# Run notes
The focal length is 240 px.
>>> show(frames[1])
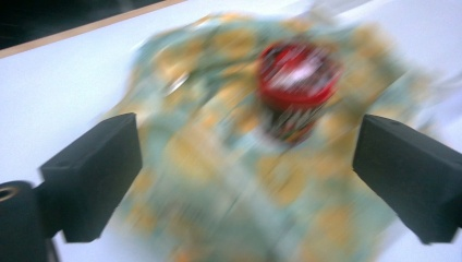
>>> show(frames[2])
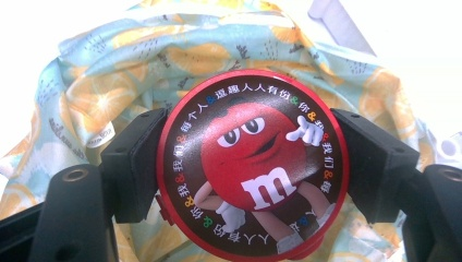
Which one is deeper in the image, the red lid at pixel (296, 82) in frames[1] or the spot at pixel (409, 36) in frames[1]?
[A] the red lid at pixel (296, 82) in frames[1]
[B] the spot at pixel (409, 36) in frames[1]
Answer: [B]
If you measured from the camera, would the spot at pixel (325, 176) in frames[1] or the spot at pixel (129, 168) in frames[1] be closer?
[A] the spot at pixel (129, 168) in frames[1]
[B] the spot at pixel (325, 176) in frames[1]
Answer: [A]
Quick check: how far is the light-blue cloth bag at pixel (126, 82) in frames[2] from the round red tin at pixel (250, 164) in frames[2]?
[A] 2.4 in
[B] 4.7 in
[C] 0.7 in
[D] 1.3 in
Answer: [B]
